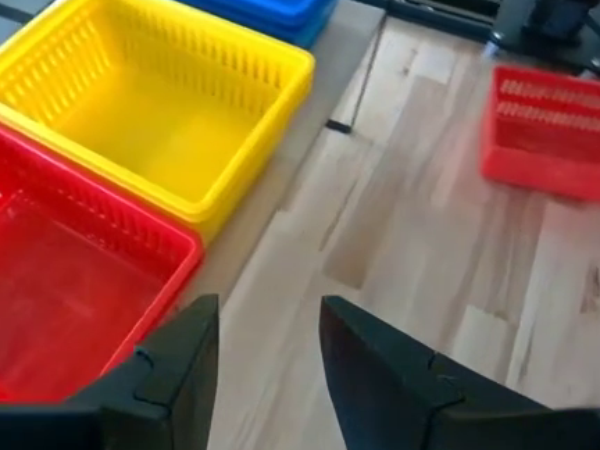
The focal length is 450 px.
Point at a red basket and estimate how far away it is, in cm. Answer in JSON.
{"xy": [574, 129], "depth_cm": 46.9}
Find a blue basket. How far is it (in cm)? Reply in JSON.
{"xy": [299, 34], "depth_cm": 26.9}
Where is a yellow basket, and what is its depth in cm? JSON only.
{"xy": [157, 90], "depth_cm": 30.3}
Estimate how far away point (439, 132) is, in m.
0.488
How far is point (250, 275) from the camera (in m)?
0.414
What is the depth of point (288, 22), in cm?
26.2
